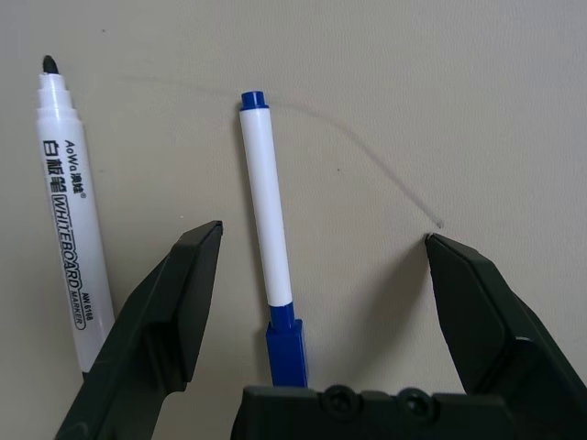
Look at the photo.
distance camera to the blue-capped marker @ (268, 228) = 12.9 centimetres
distance between the black-tipped marker @ (65, 183) and the blue-capped marker @ (268, 228) = 7.1 centimetres
the black-tipped marker @ (65, 183) depth estimate = 12.3 centimetres
the surface at (251, 108) camera depth = 11.7 centimetres
range the surface at (88, 140) to the surface at (293, 370) = 11.4 centimetres
